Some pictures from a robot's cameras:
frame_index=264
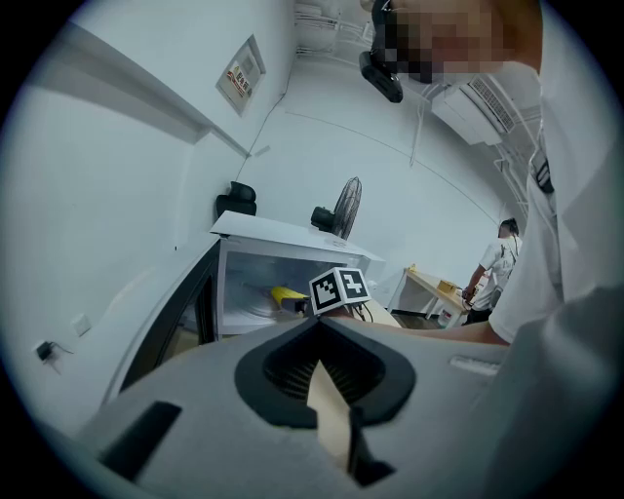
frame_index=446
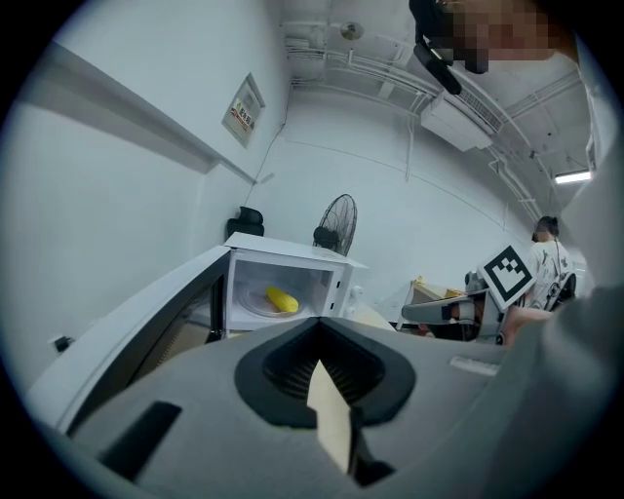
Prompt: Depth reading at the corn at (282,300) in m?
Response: 0.44 meters

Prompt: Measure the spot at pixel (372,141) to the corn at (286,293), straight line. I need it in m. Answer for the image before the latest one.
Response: 1.87 meters

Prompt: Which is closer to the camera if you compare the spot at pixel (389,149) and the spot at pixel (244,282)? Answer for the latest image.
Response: the spot at pixel (244,282)

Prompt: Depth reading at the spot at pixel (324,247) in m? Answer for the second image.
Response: 1.26 meters

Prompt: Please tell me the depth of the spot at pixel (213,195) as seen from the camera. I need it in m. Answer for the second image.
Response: 1.01 meters

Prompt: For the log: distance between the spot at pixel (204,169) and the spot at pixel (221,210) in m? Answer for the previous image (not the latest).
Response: 0.36 meters

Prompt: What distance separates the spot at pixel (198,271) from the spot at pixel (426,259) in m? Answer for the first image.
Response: 2.43 meters

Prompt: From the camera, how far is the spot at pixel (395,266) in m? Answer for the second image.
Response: 1.76 meters

